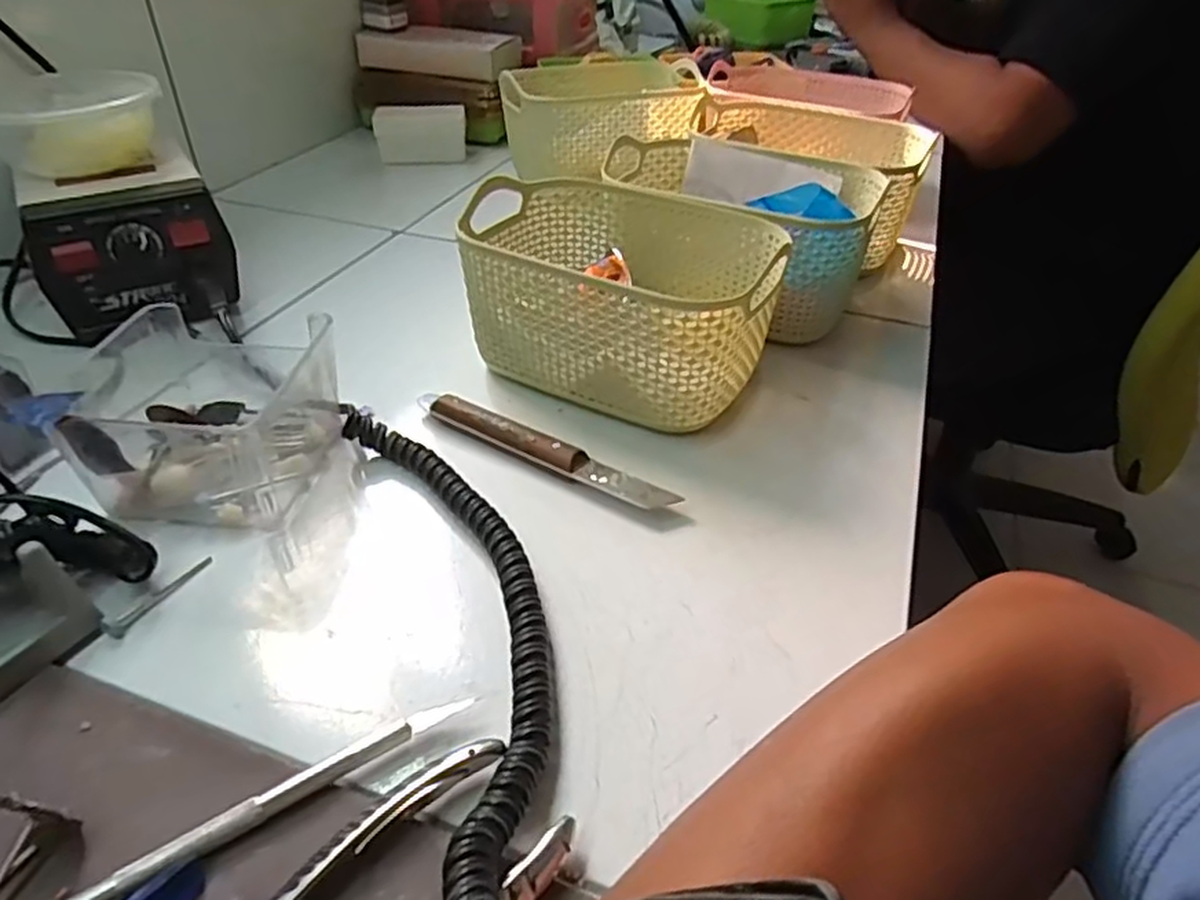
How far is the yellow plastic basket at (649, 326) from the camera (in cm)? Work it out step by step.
Opposite edges: (457, 249), (768, 334)
Actual size parallel to the image plane ≈ 18.1 cm
Size in the image = sqrt((768 - 457)^2 + (334 - 249)^2) = 322 px
Focal length ≈ 770 px
Depth = focal length * actual size / size in the image = 770 * 18.1 / 322 = 43.3 cm
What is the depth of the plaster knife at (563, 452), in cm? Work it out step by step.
Opposite edges: (423, 396), (670, 506)
Actual size parallel to the image plane ≈ 13.3 cm
Size in the image = sqrt((670 - 423)^2 + (506 - 396)^2) = 270 px
Depth = focal length * actual size / size in the image = 770 * 13.3 / 270 = 37.9 cm
